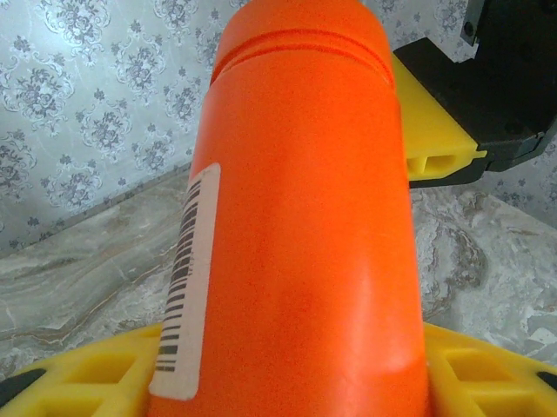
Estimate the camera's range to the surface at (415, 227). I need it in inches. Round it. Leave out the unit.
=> 20
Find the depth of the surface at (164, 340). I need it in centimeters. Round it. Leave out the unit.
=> 6
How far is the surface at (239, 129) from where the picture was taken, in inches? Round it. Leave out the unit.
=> 3
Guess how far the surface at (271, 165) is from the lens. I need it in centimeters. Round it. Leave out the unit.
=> 6
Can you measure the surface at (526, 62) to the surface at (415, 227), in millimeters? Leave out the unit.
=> 424
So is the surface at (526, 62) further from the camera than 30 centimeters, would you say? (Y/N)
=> N.
